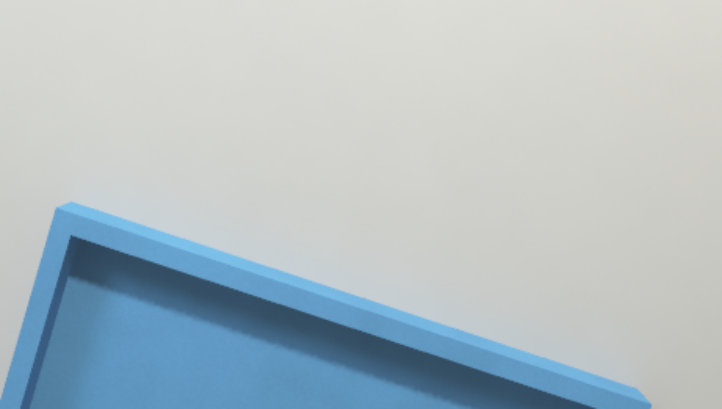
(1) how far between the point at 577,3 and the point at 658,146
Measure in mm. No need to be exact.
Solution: approx. 45mm
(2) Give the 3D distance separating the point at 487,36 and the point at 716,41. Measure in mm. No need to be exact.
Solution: approx. 62mm
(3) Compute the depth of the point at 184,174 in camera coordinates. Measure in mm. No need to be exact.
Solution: approx. 242mm
